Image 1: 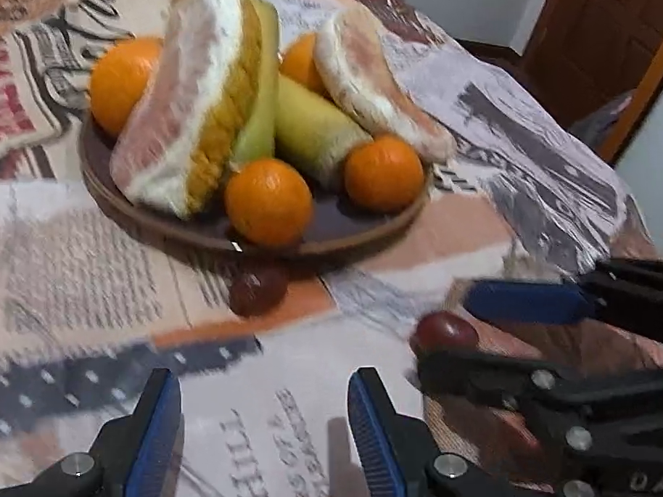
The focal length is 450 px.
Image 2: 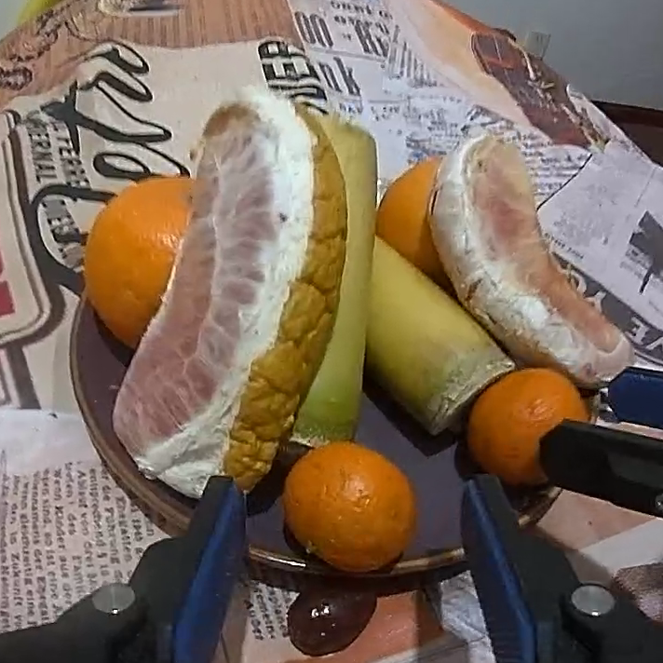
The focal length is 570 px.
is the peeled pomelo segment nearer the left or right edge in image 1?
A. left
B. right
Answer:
A
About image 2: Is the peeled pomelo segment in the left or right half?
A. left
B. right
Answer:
B
